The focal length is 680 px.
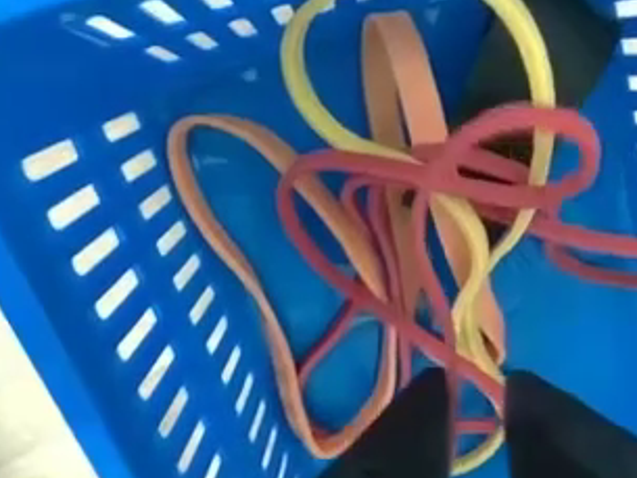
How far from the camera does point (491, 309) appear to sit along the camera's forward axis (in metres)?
0.139

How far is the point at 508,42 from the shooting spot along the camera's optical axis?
110 millimetres

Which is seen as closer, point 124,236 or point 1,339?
point 124,236

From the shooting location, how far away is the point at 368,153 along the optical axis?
0.115m

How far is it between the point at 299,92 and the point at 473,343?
0.062 m

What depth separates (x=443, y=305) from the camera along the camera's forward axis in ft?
0.448

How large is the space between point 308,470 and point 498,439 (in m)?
0.045

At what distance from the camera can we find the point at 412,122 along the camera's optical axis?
0.113m

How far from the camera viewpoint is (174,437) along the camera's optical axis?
109 mm

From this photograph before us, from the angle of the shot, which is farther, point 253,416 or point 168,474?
point 253,416

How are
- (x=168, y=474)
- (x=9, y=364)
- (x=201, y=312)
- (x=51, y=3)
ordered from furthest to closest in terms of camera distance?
(x=9, y=364) → (x=201, y=312) → (x=168, y=474) → (x=51, y=3)

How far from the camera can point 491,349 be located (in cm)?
14.3

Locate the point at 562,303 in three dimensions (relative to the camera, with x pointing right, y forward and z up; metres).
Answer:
(0.055, 0.147, -0.015)

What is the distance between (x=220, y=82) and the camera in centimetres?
13.2

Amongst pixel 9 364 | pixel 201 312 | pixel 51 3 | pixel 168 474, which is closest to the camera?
pixel 51 3

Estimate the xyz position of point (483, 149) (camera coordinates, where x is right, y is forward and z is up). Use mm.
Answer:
(28, 111, 15)

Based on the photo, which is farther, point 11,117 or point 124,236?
point 124,236

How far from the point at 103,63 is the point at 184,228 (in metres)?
0.039

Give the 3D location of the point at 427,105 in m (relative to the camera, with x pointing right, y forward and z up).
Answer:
(0.018, 0.113, 0.022)

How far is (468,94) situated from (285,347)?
0.065m

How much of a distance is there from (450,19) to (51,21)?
7.3 cm

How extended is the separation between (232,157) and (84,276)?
4.7 centimetres

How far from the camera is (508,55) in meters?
0.110
